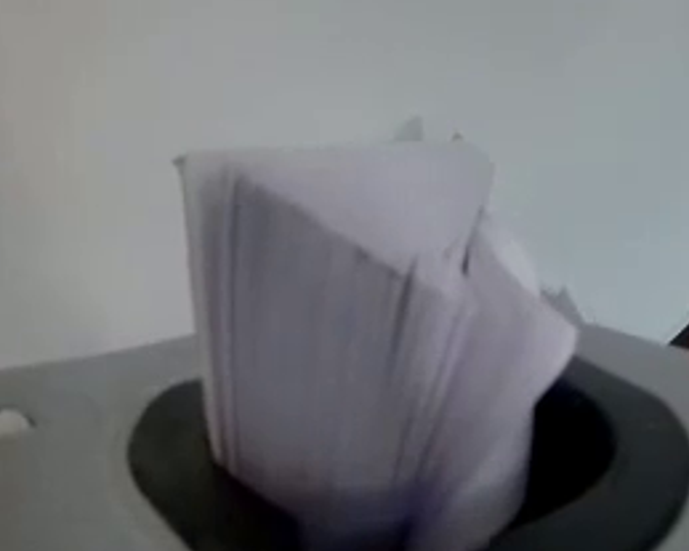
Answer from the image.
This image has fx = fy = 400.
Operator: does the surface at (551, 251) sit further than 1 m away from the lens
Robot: No.
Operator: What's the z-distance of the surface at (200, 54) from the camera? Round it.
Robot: Approx. 0.42 m.
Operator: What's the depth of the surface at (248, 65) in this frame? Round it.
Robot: Approx. 0.43 m.
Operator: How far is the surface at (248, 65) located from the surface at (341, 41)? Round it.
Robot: Approx. 0.12 m.
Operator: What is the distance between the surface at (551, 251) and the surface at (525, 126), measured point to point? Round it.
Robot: Approx. 0.21 m.
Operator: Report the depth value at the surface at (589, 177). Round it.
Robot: Approx. 0.48 m.
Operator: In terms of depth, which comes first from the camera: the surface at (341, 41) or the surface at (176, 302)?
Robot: The surface at (341, 41).
